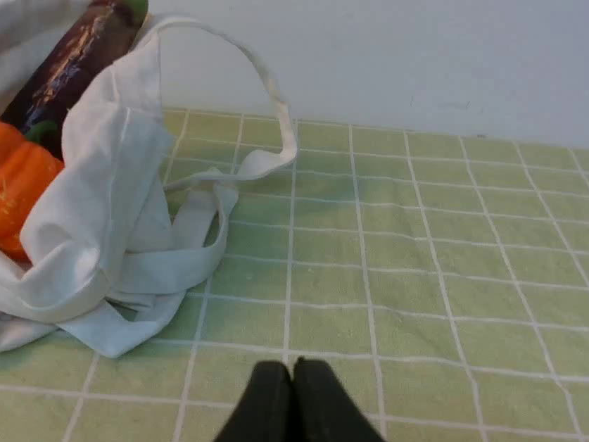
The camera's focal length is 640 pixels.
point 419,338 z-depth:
368 millimeters
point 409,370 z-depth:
347 millimeters
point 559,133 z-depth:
591 millimeters
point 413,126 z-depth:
588 millimeters
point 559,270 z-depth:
442 millimeters
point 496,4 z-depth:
518 millimeters
